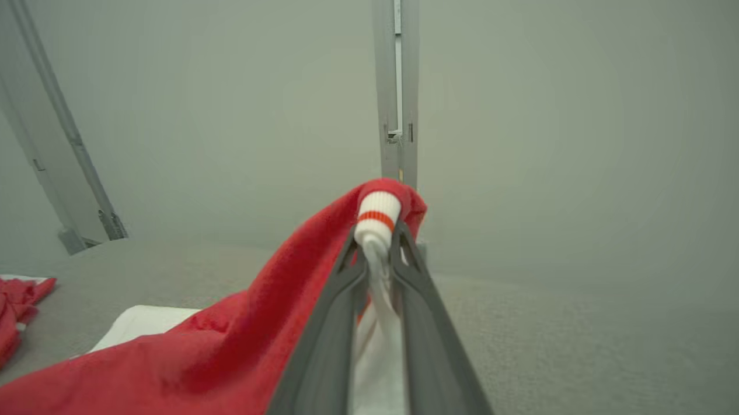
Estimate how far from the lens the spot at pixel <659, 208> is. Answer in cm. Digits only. 47.1
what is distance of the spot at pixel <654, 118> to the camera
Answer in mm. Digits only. 429
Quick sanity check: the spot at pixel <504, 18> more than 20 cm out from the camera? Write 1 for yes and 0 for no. 1
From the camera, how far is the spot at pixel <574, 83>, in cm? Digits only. 44.7
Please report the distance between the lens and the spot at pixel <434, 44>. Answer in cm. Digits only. 48.9
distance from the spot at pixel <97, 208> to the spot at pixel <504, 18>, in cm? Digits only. 122.3
